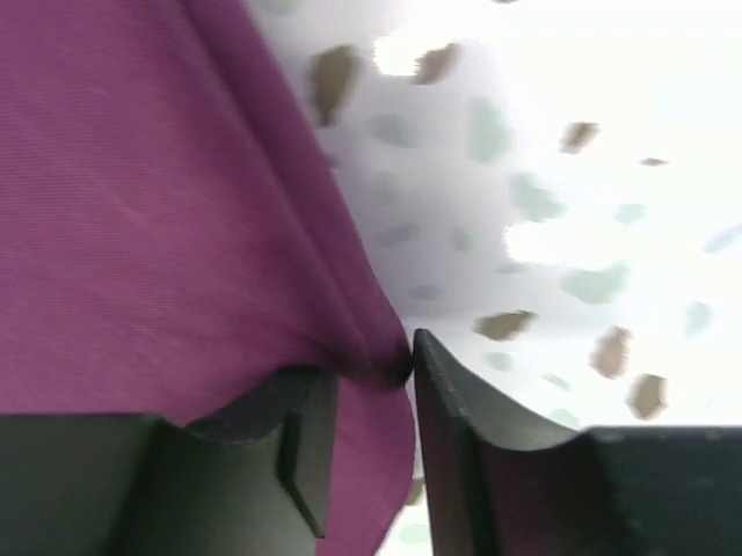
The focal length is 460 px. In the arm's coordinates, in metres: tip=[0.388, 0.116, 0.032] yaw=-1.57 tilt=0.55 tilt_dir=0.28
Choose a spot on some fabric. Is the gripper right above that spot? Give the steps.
Fabric: at (183, 260)
Spot straight below the gripper: (376, 340)
Error right in the image ~ -0.062 m
Error up in the image ~ 0.025 m
Image right, in the arm's axes = (cos(yaw), sin(yaw)) = (cos(-1.57), sin(-1.57)) = (0.001, -1.000)
Image up, in the arm's axes = (-sin(yaw), cos(yaw)) = (1.000, 0.001)
Move = error right * image right + error up * image up = -0.062 * (0.001, -1.000) + 0.025 * (1.000, 0.001) = (0.025, 0.062) m
New position = tip + move = (0.388, 0.116) + (0.025, 0.062) = (0.413, 0.178) m
Length of the move = sqrt(0.025**2 + 0.062**2) = 0.067 m
Lined up (within 0.02 m)? 0.067 >= 0.02, so no
